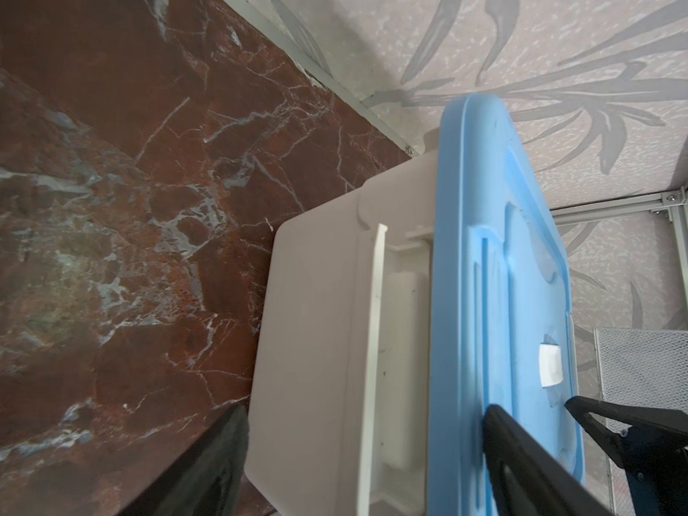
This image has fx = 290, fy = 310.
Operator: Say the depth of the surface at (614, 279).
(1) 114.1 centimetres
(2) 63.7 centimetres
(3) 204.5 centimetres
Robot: 2
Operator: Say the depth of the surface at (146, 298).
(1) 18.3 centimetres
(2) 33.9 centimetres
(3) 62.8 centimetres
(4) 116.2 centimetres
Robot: 1
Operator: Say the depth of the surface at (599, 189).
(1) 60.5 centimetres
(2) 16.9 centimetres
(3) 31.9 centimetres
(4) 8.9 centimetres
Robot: 1
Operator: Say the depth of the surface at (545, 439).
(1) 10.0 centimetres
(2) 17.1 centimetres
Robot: 2
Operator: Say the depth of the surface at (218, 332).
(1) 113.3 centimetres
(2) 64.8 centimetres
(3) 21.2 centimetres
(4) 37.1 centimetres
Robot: 3
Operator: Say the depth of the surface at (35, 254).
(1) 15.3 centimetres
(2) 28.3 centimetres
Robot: 1
